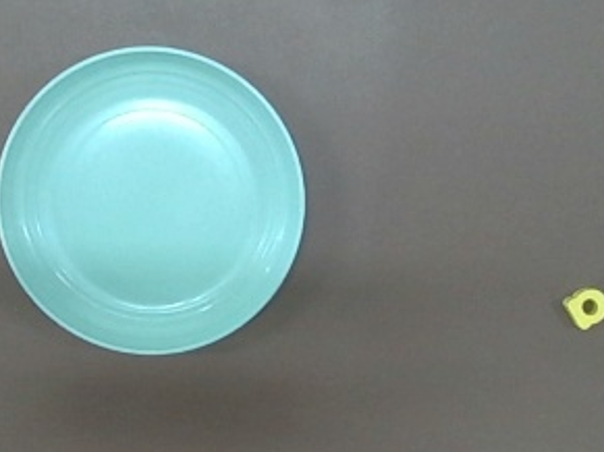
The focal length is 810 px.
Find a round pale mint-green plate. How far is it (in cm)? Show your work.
Position in the image: (148, 202)
Edge pixels: (150, 48), (150, 353)
Size in pixels = 353 − 48 = 305 px
True size ≈ 19.6 cm
Depth = focal length × true size / size in pixels = 810 × 19.6 / 305 = 52.1 cm
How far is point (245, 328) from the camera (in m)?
0.55
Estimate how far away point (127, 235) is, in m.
0.54
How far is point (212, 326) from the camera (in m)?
0.53
